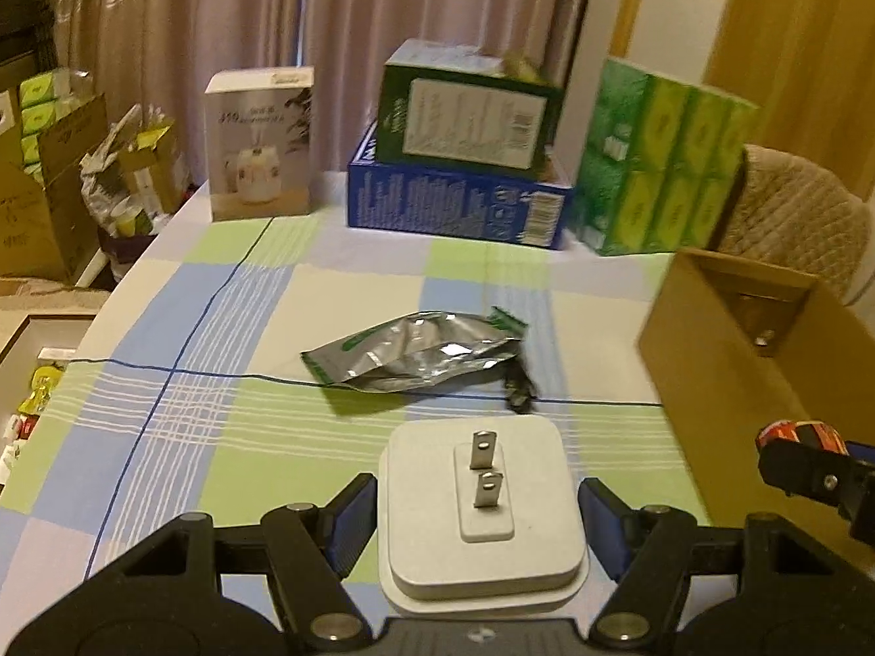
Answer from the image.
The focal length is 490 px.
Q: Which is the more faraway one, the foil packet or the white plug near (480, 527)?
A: the foil packet
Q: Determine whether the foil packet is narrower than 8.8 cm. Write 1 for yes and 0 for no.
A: 1
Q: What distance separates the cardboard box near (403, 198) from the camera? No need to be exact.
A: 57 cm
